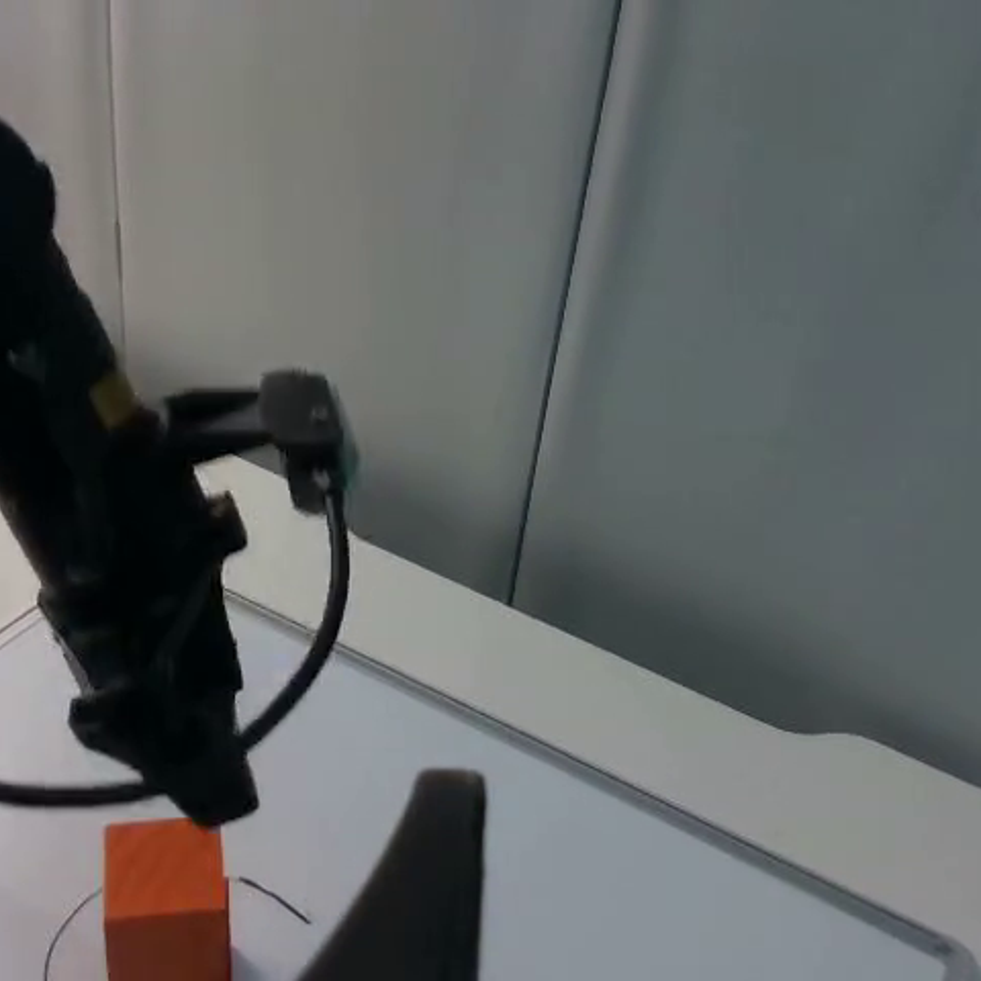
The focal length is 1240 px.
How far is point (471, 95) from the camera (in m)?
0.77
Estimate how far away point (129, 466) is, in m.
0.40
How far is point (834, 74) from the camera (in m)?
0.66
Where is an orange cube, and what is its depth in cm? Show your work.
Pixel: (164, 883)
Opposite edges: (105, 900), (227, 900)
Size in the image = 227 - 105 = 122 px
Real size: about 4.9 cm
Distance from the camera = focal length * real size / size in the image = 1240 * 4.9 / 122 = 49.8 cm
